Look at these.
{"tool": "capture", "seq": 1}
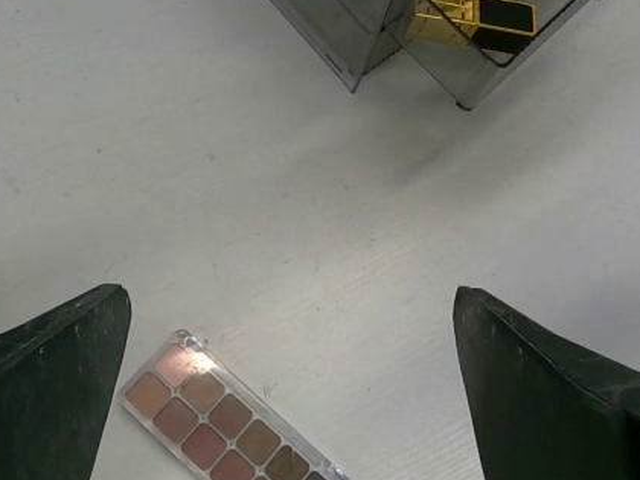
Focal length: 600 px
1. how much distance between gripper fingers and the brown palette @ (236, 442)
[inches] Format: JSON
{"estimate_in": 8.1}
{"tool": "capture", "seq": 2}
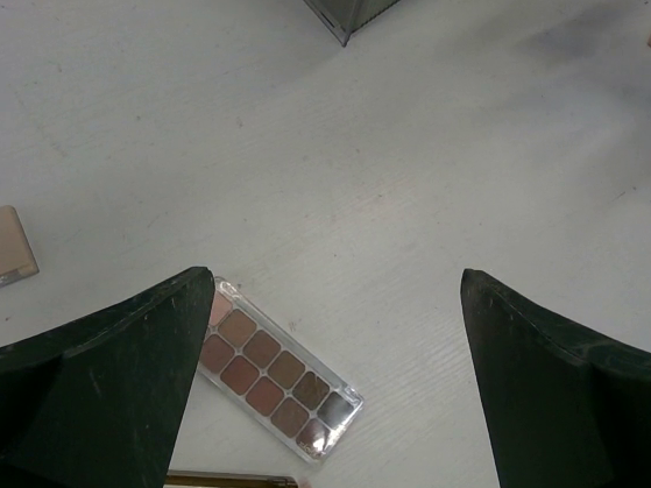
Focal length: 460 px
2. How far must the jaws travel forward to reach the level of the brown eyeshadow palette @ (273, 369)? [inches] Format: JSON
{"estimate_in": 1.4}
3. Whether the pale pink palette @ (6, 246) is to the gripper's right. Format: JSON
{"estimate": false}
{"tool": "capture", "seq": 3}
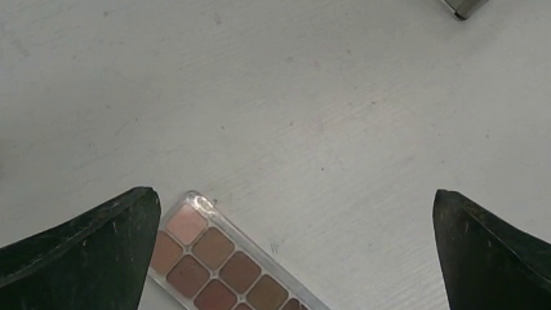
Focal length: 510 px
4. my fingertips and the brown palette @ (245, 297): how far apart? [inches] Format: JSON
{"estimate_in": 6.4}
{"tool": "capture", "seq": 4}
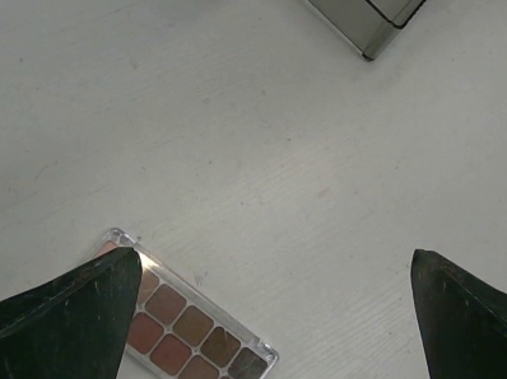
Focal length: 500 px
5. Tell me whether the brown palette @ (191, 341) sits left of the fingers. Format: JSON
{"estimate": true}
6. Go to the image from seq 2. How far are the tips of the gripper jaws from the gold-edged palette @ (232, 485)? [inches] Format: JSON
{"estimate_in": 7.6}
